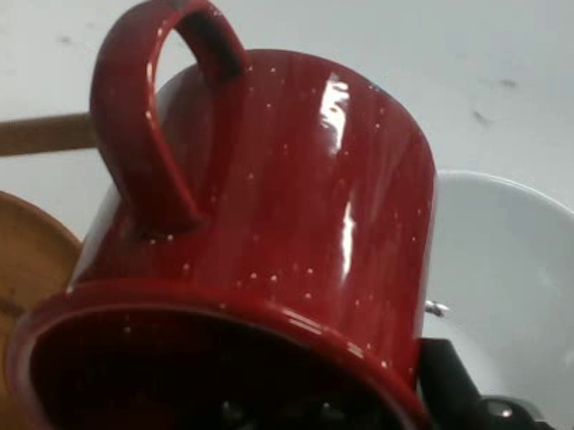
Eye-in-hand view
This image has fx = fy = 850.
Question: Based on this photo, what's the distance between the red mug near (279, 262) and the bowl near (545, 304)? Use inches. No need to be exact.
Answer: 11

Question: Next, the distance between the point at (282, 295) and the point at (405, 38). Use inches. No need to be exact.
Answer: 17

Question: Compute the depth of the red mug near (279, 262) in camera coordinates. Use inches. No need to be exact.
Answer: 5

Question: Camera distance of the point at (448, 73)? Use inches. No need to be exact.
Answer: 21

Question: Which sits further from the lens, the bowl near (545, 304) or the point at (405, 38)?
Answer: point at (405, 38)

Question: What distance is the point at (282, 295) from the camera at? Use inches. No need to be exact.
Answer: 5

